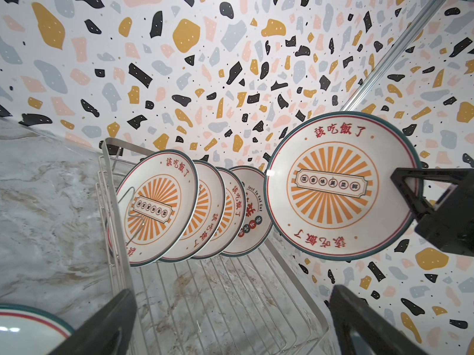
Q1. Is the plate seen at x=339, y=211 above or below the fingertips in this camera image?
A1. Above

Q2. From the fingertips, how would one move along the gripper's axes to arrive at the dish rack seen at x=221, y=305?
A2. Left 1.8 centimetres / down 27.0 centimetres / forward 18.4 centimetres

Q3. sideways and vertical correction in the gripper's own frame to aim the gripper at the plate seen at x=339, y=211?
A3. Right 15.6 centimetres / down 6.9 centimetres

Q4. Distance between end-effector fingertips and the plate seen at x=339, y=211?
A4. 24.5 centimetres

